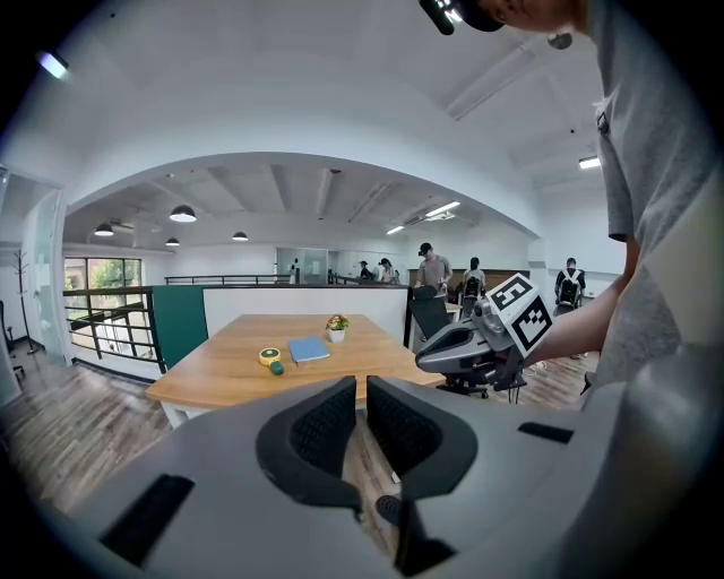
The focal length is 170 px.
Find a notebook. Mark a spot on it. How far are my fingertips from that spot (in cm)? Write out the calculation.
Where the fingertips would meet: at (372, 368), depth ≈ 11.0 cm
Notebook: at (308, 348), depth ≈ 73.5 cm
Ahead = object depth - fingertip depth = 73.5 - 11.0 = 62.5 cm
Right of the fingertips ≈ -24.7 cm
Down from the fingertips ≈ 21.2 cm
Straight-line distance = √(ahead² + right² + down²) = √(62.5² + (-24.7)² + 21.2²) = 70.5 cm
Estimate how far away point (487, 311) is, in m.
0.215
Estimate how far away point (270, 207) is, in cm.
546.0
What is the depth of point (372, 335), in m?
0.976
